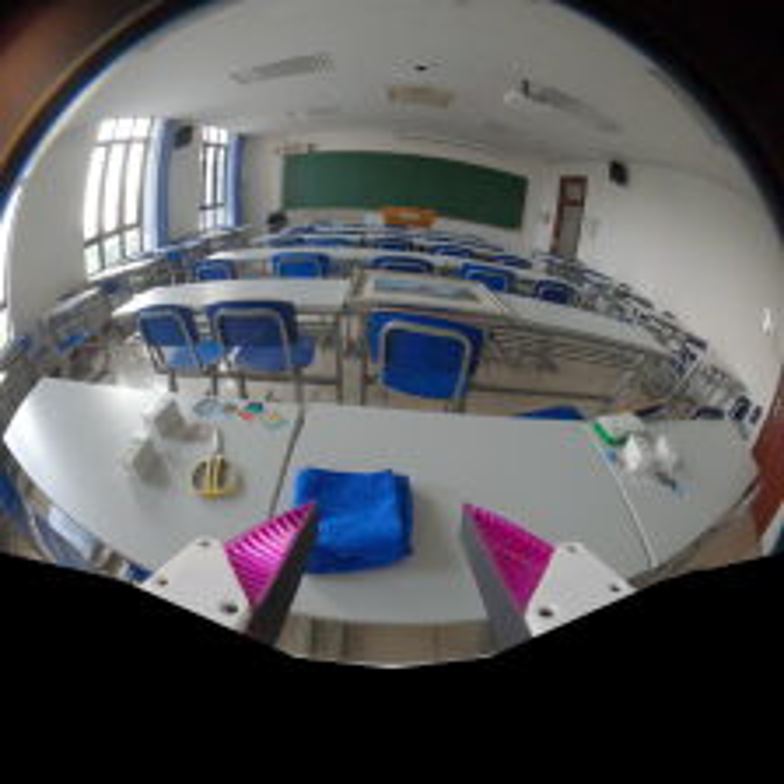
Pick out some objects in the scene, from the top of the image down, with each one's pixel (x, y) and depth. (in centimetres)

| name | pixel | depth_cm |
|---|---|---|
| green chalkboard | [334, 180] | 558.1 |
| brown door | [565, 243] | 562.6 |
| blue chair | [390, 264] | 175.6 |
| blue chair | [309, 264] | 186.6 |
| blue chair | [495, 278] | 191.2 |
| framed picture | [369, 288] | 121.6 |
| blue chair | [551, 292] | 190.1 |
| blue chair | [169, 334] | 105.8 |
| blue chair | [253, 337] | 110.3 |
| blue chair | [418, 355] | 104.7 |
| small white box | [162, 414] | 46.2 |
| yellow scissors | [215, 477] | 39.9 |
| blue folded towel | [365, 519] | 34.8 |

